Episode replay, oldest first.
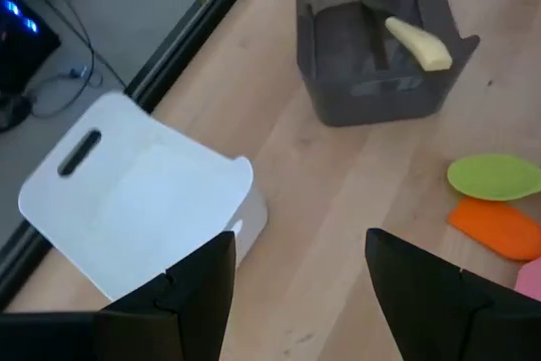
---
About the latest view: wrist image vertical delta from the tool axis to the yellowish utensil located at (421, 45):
Up: 7.0cm
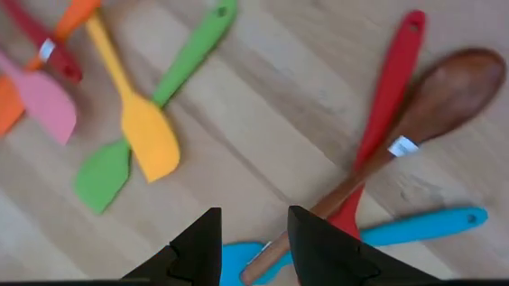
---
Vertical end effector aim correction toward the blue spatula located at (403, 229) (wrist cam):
Down
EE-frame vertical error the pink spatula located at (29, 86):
Up: 3.6cm
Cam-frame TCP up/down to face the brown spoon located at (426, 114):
Up
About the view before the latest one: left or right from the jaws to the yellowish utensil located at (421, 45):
Right
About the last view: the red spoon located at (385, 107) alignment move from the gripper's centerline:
Right: 9.3cm, up: 2.6cm
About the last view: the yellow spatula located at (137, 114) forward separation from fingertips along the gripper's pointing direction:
12.8cm
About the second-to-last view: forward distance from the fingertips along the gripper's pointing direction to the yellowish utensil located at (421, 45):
16.0cm
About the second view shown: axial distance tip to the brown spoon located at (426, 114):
7.8cm
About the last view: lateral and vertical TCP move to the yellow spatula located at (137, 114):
Left: 7.8cm, up: 1.6cm
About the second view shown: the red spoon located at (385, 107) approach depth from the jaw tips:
9.3cm
